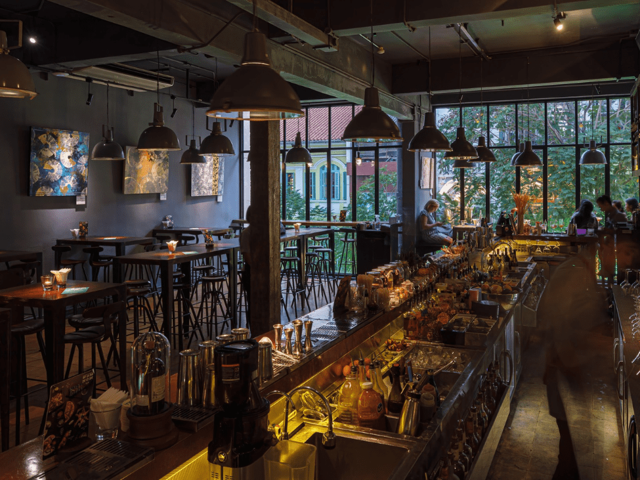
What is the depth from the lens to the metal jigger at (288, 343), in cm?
281.1
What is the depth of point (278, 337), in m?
2.809
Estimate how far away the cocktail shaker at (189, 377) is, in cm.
205.1
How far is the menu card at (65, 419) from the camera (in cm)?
172.8
